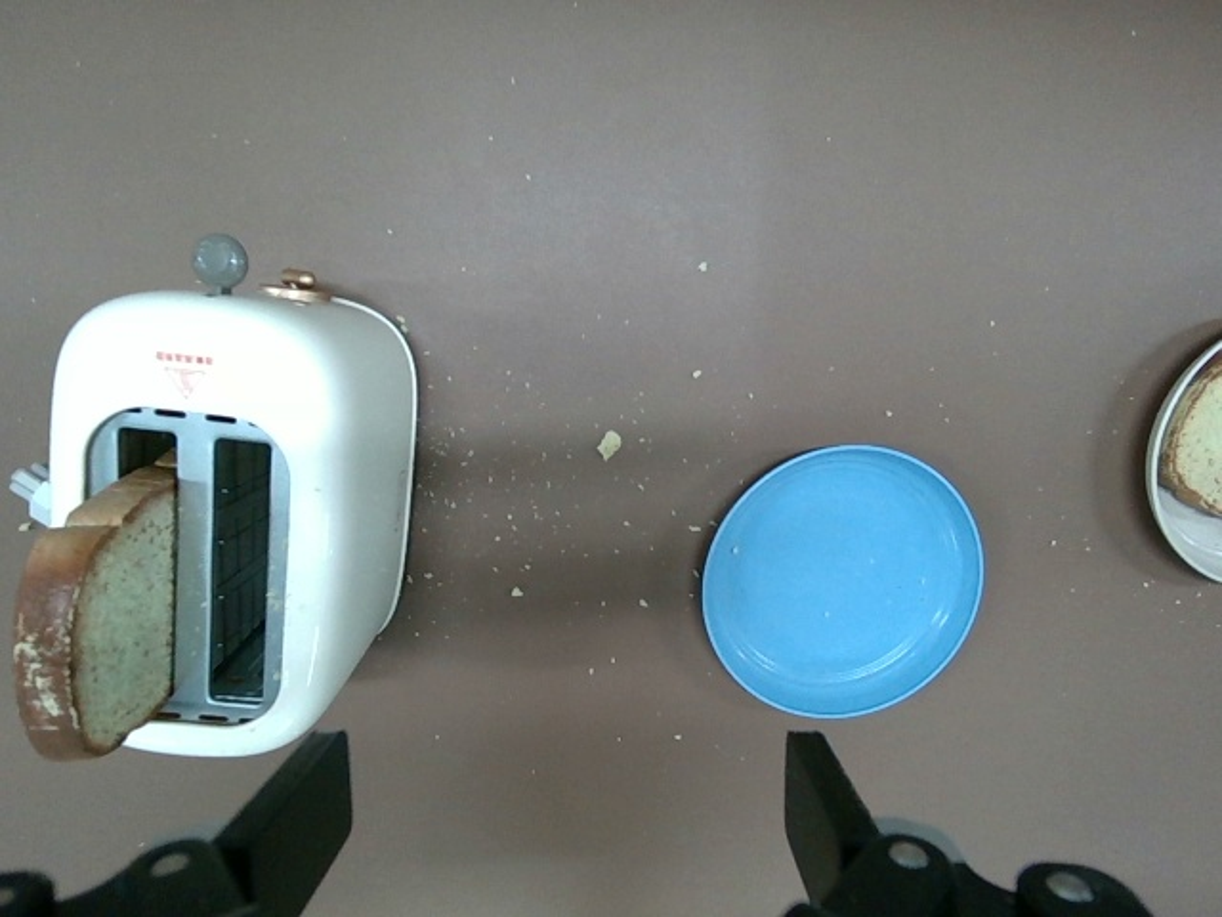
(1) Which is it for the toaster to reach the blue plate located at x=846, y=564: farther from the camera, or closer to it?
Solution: farther
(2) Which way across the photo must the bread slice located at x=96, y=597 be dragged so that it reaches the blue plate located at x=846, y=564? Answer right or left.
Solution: right
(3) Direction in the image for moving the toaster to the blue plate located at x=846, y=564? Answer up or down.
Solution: down
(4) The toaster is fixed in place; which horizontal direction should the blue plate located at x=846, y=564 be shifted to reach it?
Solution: left
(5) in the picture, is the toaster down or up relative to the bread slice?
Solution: up
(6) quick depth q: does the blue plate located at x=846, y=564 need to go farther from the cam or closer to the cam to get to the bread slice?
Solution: closer
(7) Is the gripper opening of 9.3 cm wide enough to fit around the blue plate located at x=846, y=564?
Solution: No
